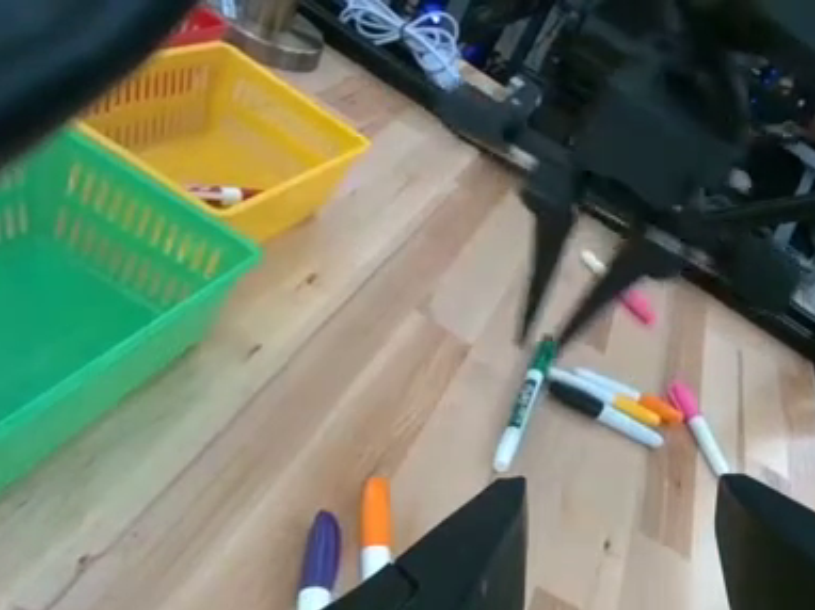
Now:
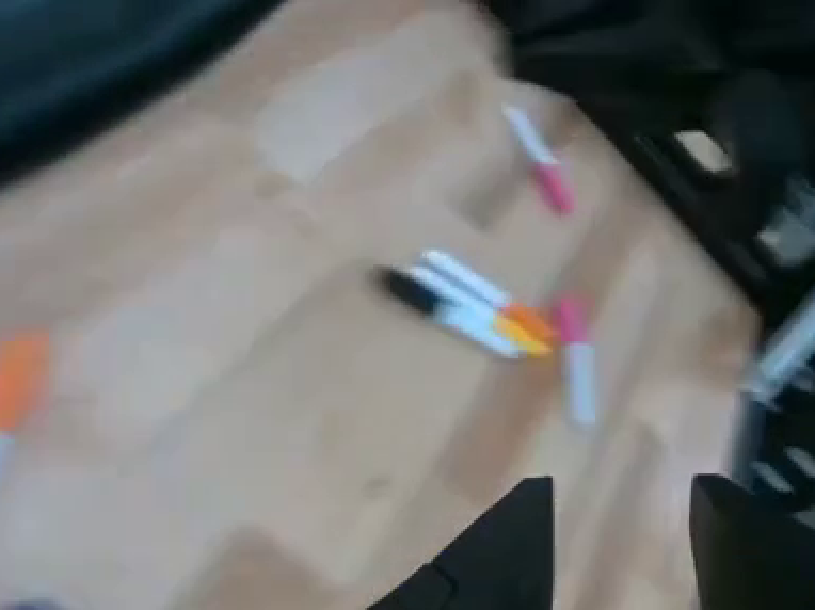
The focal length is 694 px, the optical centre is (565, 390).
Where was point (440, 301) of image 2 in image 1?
[598, 402]
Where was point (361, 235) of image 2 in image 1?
[527, 370]
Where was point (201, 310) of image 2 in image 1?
[455, 445]
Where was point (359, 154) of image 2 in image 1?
[503, 313]
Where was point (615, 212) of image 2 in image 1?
[682, 310]
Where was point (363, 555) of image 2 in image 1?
[616, 599]
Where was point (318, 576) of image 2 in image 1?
out of view
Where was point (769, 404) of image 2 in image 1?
out of view
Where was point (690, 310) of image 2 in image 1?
[762, 374]
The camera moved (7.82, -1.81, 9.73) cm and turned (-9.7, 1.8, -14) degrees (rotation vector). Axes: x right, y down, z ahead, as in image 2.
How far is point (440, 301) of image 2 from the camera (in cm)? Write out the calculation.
Same point in image 1: (598, 402)
Lens distortion: small
Corrected for the turn = (598, 402) rotated by (9.7, -1.8, 14) degrees = (587, 290)
Shift in x = 587 - 440 = 147 px
Pixels from centre = 587 - 565 = 22 px
Depth = (focal length * move right - pixels from centre * move ahead) / shift = (694 * 7.82 - 22 * 9.73) / 147 = (5427.08 - 214.06) / 147 = 5213.02 / 147 = 35.5 cm
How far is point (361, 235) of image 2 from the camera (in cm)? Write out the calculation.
Same point in image 1: (527, 370)
Lens distortion: small
Corrected for the turn = (527, 370) rotated by (9.7, -1.8, 14) degrees = (525, 240)
Shift in x = 525 - 361 = 164 px
Pixels from centre = 525 - 565 = -40 px
Depth = (focal length * move right - pixels from centre * move ahead) / shift = (694 * 7.82 - (-40) * 9.73) / 164 = (5427.08 - (-389.2)) / 164 = 5816.28 / 164 = 35.5 cm
